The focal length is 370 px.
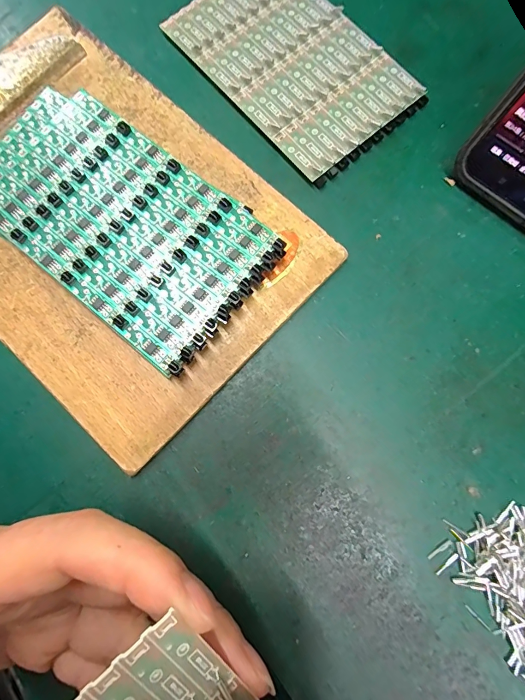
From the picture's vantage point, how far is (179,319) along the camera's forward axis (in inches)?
6.30

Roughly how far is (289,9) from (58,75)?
5.20 inches

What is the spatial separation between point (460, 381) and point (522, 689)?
12.3 centimetres

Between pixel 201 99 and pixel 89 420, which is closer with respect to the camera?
pixel 89 420

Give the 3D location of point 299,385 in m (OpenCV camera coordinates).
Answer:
(0.017, 0.017, 0.174)

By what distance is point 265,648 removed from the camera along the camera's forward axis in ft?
0.499

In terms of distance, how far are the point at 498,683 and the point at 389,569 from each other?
0.189 feet

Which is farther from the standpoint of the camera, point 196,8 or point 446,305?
point 196,8

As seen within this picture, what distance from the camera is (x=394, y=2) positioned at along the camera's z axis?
0.718ft

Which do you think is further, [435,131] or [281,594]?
[435,131]

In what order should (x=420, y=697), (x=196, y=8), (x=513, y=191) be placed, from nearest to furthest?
(x=420, y=697), (x=513, y=191), (x=196, y=8)

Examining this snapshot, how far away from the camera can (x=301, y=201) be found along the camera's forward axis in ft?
0.629

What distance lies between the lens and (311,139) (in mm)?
194

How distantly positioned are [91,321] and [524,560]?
0.215 metres

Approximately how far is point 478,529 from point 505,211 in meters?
0.149

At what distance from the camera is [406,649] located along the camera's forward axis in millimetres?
155

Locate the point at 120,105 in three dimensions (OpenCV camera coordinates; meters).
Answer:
(-0.076, -0.130, 0.193)

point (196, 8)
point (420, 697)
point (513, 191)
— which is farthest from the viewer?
point (196, 8)

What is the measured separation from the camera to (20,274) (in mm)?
173

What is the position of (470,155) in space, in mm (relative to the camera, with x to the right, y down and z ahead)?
(98, -92, 183)

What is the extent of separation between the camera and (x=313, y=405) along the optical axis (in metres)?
0.173

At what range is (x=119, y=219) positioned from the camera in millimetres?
167
